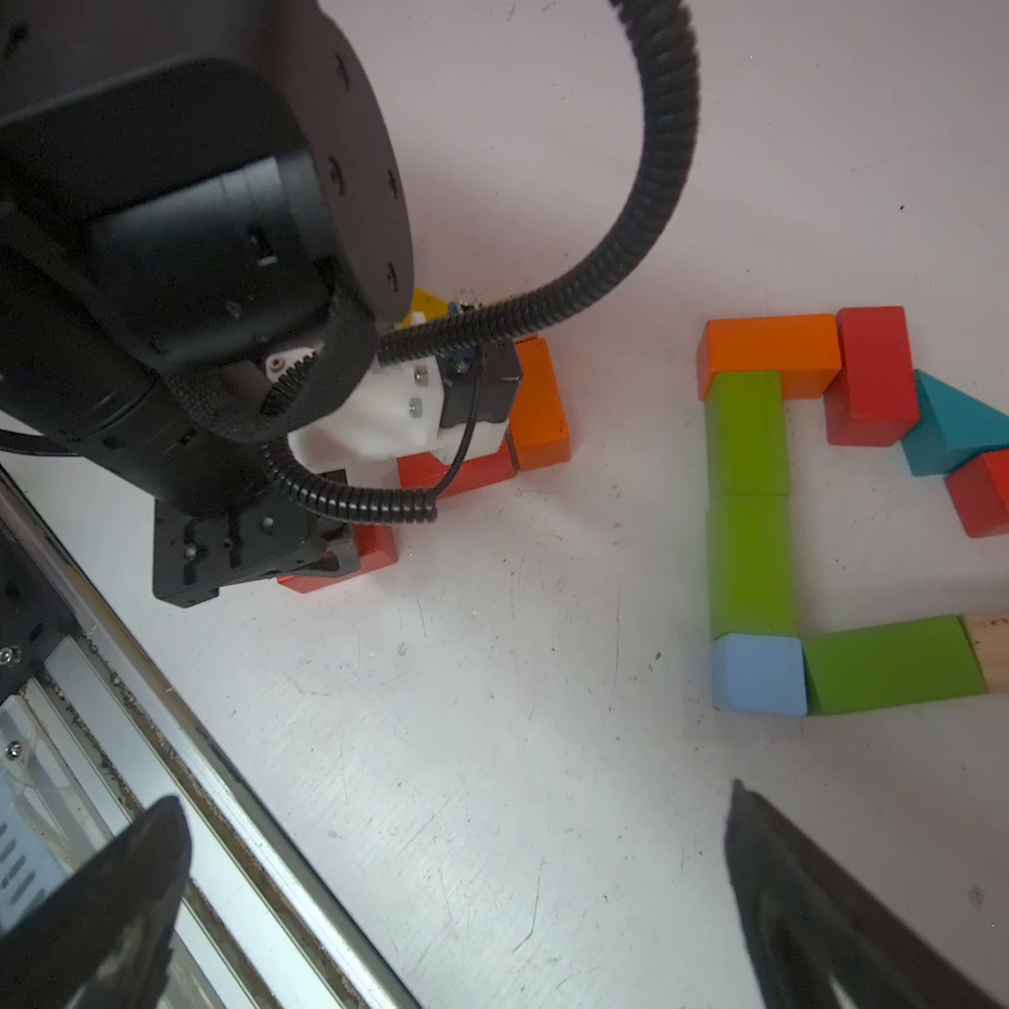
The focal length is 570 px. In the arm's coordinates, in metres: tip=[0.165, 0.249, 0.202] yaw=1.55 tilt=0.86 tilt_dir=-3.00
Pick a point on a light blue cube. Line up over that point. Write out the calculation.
Light blue cube: at (758, 673)
Going straight down, the gripper lands at: (540, 776)
Gap right in the image ≈ 0.097 m
Gap up in the image ≈ 0.040 m
Image right, in the arm's axes = (cos(yaw), sin(yaw)) = (cos(1.55), sin(1.55)) = (0.021, 1.000)
Image up, in the arm's axes = (-sin(yaw), cos(yaw)) = (-1.000, 0.021)
Move = gap right · image right + gap up · image up = 0.097 · (0.021, 1.000) + 0.040 · (-1.000, 0.021) = (-0.038, 0.098) m
New position = tip + move = (0.165, 0.249) + (-0.038, 0.098) = (0.127, 0.347) m
Distance to move = √((-0.038)² + 0.098²) = 0.105 m
Lined up already (within 0.02 m)? 0.105 ≥ 0.02, so no
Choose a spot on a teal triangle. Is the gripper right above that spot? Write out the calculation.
Teal triangle: at (956, 425)
Going straight down, the gripper lands at: (540, 776)
Gap right in the image ≈ 0.197 m
Gap up in the image ≈ 0.140 m
Image right, in the arm's axes = (cos(yaw), sin(yaw)) = (cos(1.55), sin(1.55)) = (0.021, 1.000)
Image up, in the arm's axes = (-sin(yaw), cos(yaw)) = (-1.000, 0.021)
Move = gap right · image right + gap up · image up = 0.197 · (0.021, 1.000) + 0.140 · (-1.000, 0.021) = (-0.136, 0.200) m
New position = tip + move = (0.165, 0.249) + (-0.136, 0.200) = (0.029, 0.449) m
Distance to move = √((-0.136)² + 0.200²) = 0.242 m
Lined up (within 0.02 m)? 0.242 ≥ 0.02, so no
